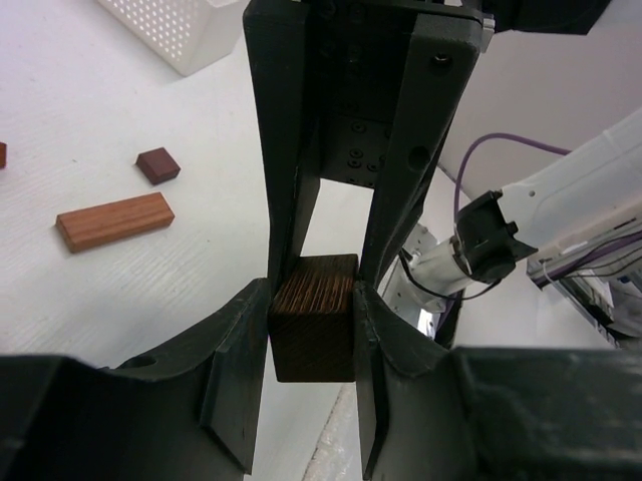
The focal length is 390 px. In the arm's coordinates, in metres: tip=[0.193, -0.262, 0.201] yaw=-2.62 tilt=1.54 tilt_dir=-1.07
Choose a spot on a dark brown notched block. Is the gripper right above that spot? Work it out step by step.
Dark brown notched block: at (311, 325)
Going straight down, the gripper lands at: (308, 288)
Error right in the image ~ -0.001 m
Error up in the image ~ -0.017 m
Image right, in the arm's axes = (cos(yaw), sin(yaw)) = (cos(-2.62), sin(-2.62)) = (-0.867, -0.498)
Image up, in the arm's axes = (-sin(yaw), cos(yaw)) = (0.498, -0.867)
Move = error right * image right + error up * image up = -0.001 * (-0.867, -0.498) + (-0.017) * (0.498, -0.867) = (-0.008, 0.015) m
Goal = tip + move = (0.193, -0.262) + (-0.008, 0.015) = (0.185, -0.247) m
Length of the move = sqrt((-0.008)**2 + 0.015**2) = 0.017 m
Lined up (within 0.02 m)? 0.017 < 0.02, so yes
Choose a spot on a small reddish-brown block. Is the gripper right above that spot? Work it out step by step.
Small reddish-brown block: at (156, 164)
Going straight down, the gripper lands at: (308, 288)
Error right in the image ~ -0.059 m
Error up in the image ~ 0.213 m
Image right, in the arm's axes = (cos(yaw), sin(yaw)) = (cos(-2.62), sin(-2.62)) = (-0.867, -0.498)
Image up, in the arm's axes = (-sin(yaw), cos(yaw)) = (0.498, -0.867)
Move = error right * image right + error up * image up = -0.059 * (-0.867, -0.498) + 0.213 * (0.498, -0.867) = (0.157, -0.155) m
Goal = tip + move = (0.193, -0.262) + (0.157, -0.155) = (0.350, -0.417) m
Length of the move = sqrt(0.157**2 + (-0.155)**2) = 0.221 m
Lined up (within 0.02 m)? 0.221 >= 0.02, so no
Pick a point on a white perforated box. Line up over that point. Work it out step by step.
White perforated box: at (191, 32)
Going straight down, the gripper lands at: (308, 288)
Error right in the image ~ -0.077 m
Error up in the image ~ 0.378 m
Image right, in the arm's axes = (cos(yaw), sin(yaw)) = (cos(-2.62), sin(-2.62)) = (-0.867, -0.498)
Image up, in the arm's axes = (-sin(yaw), cos(yaw)) = (0.498, -0.867)
Move = error right * image right + error up * image up = -0.077 * (-0.867, -0.498) + 0.378 * (0.498, -0.867) = (0.255, -0.289) m
Goal = tip + move = (0.193, -0.262) + (0.255, -0.289) = (0.448, -0.551) m
Length of the move = sqrt(0.255**2 + (-0.289)**2) = 0.385 m
Lined up before moving (within 0.02 m)? 0.385 >= 0.02, so no
